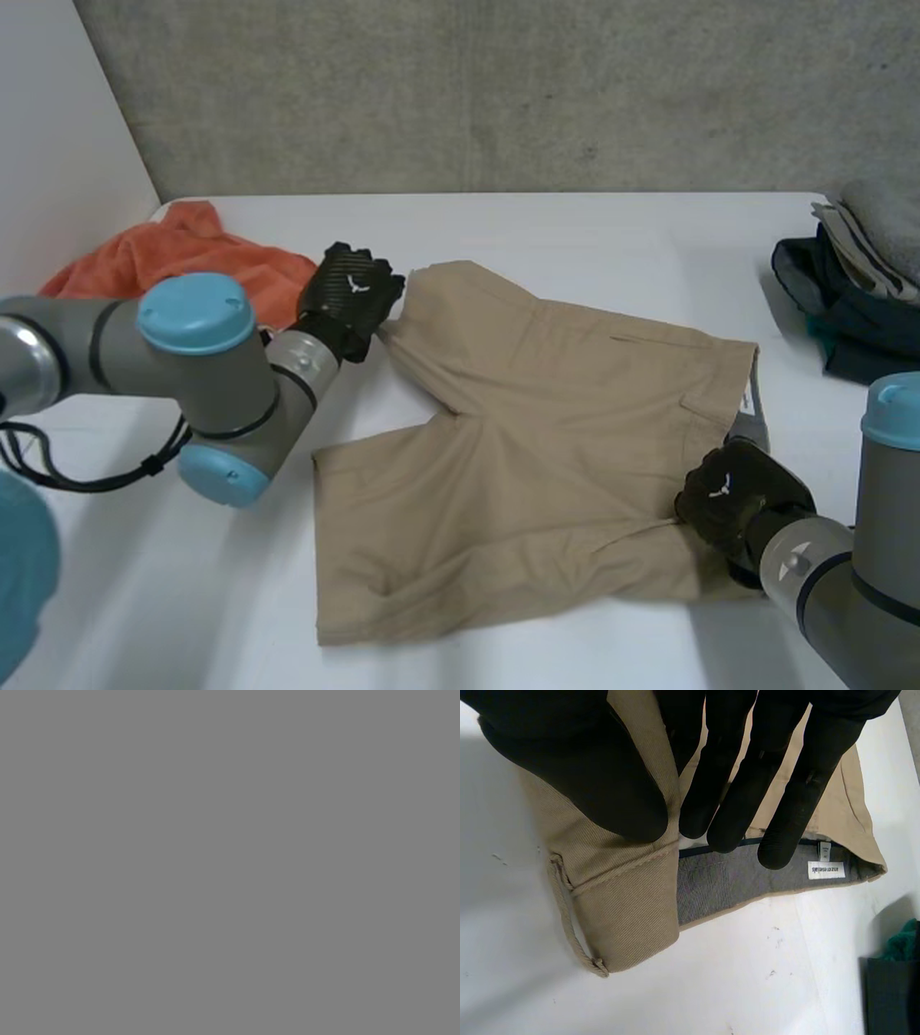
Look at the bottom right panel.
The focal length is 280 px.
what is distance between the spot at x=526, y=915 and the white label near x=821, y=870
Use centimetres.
I'd say 26.0 centimetres.

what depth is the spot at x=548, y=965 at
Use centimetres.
12.9 centimetres, roughly.

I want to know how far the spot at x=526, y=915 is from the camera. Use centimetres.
I'd estimate 12.7 centimetres.

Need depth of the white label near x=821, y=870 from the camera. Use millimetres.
283 millimetres.

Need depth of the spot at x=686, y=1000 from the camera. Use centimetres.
It's roughly 17.0 centimetres from the lens.

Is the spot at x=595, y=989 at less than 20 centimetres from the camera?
Yes.

